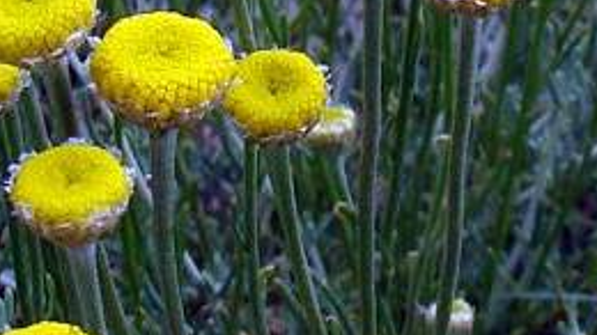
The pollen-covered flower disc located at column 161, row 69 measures 0.6 inches across.
